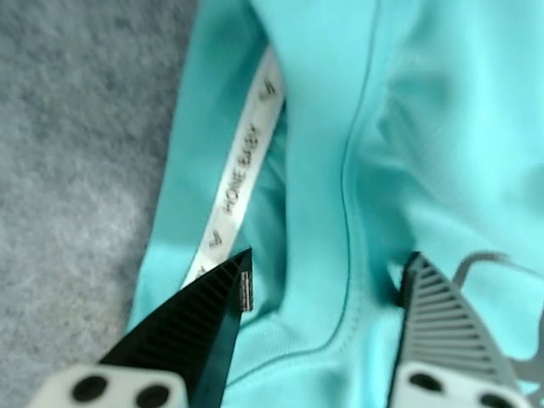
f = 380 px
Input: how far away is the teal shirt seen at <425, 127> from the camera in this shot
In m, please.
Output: 0.105 metres
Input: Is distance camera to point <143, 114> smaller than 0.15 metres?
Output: yes
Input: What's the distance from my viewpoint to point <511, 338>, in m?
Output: 0.126 metres
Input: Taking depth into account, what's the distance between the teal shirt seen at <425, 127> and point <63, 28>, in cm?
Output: 10.1 centimetres
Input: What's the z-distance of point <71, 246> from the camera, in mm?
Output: 130 millimetres
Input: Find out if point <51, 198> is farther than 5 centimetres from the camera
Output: yes
